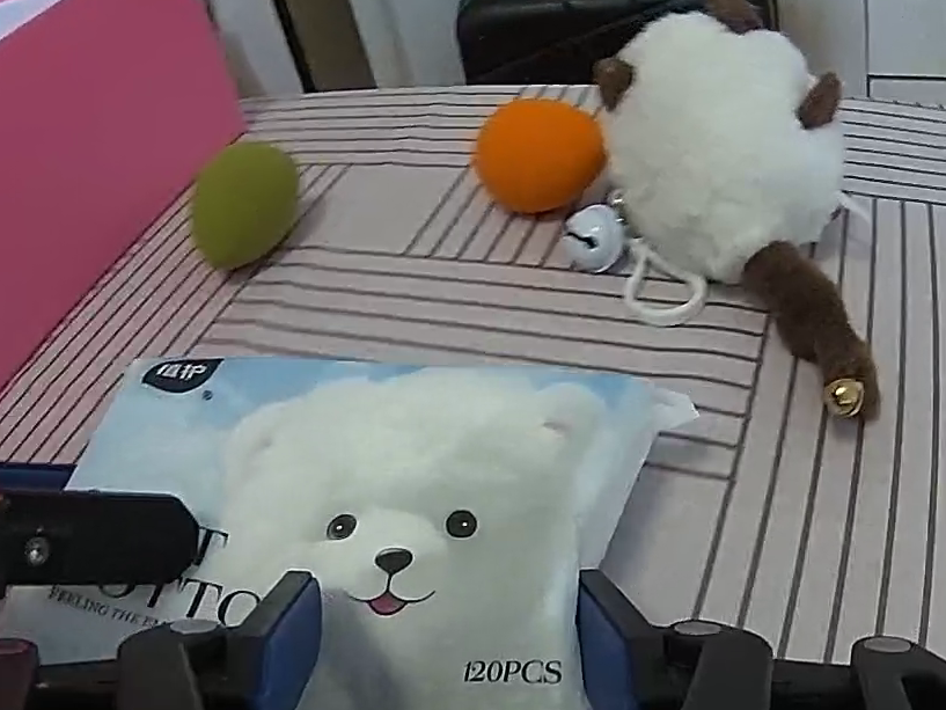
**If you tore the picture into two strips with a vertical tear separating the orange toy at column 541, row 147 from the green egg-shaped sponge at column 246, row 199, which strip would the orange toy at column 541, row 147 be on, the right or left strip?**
Right.

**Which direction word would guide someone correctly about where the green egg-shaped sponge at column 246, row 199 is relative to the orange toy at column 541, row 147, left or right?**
Left.

